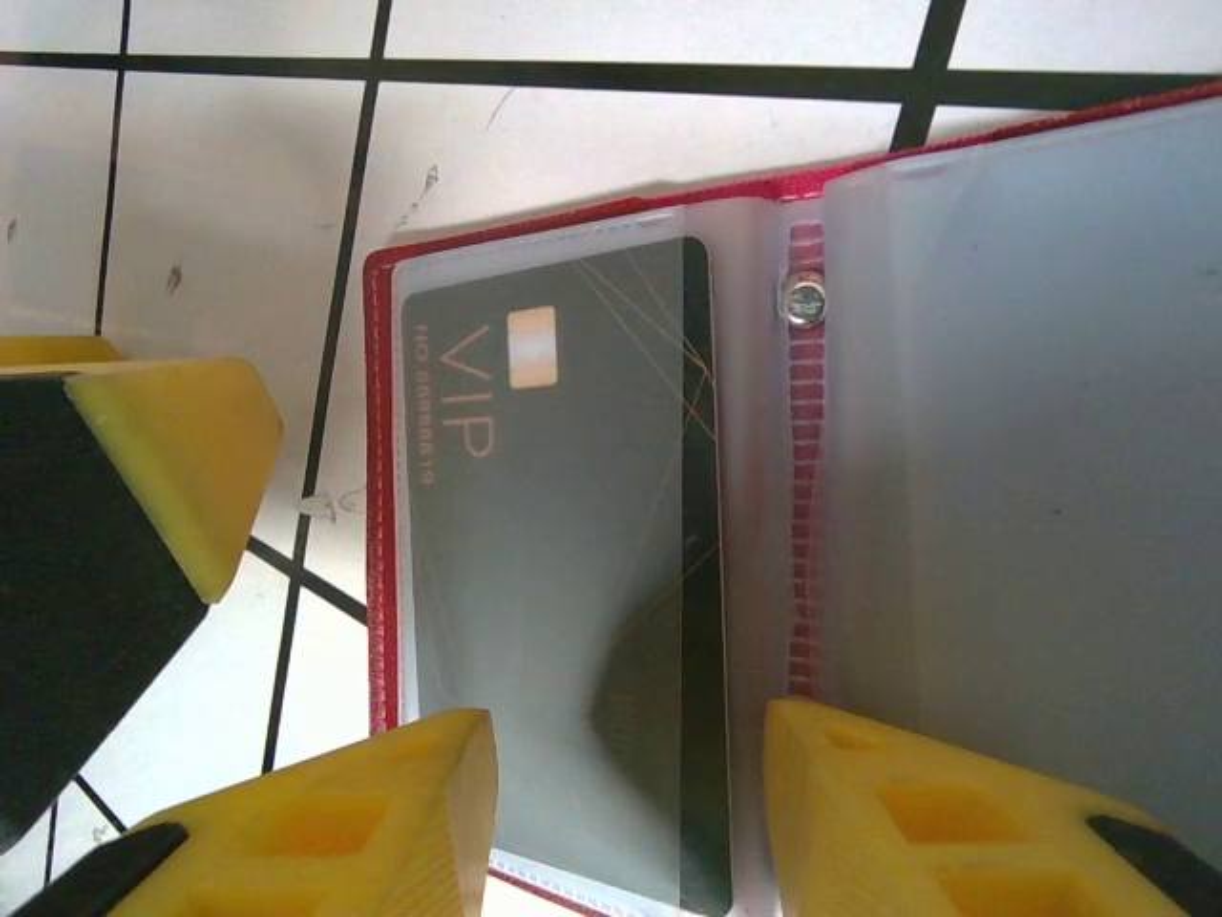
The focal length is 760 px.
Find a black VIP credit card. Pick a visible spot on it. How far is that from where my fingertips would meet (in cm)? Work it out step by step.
Where the fingertips would meet: at (627, 745), depth ≈ 9.3 cm
Black VIP credit card: at (566, 539), depth ≈ 10.5 cm
Ahead = object depth - fingertip depth = 10.5 - 9.3 = 1.2 cm
Right of the fingertips ≈ -0.8 cm
Down from the fingertips ≈ -2.4 cm
Distance = √(ahead² + right² + down²) = √(1.2² + (-0.8)² + (-2.4)²) = 2.8 cm
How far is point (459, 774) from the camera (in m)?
0.08
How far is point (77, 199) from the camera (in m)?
0.21
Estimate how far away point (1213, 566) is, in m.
0.07
